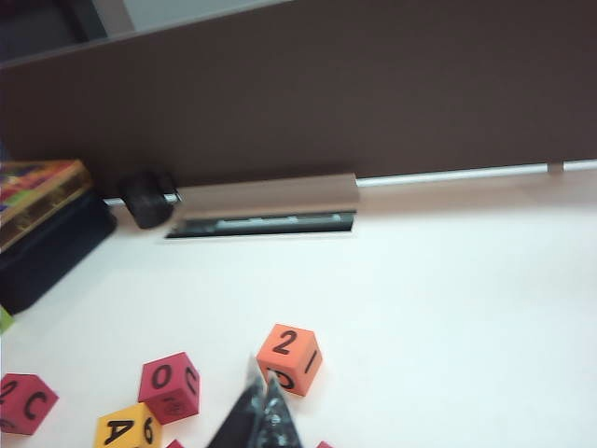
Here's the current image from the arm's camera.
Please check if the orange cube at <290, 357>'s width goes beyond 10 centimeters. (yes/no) no
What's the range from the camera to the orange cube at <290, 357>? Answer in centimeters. about 45.4 centimeters
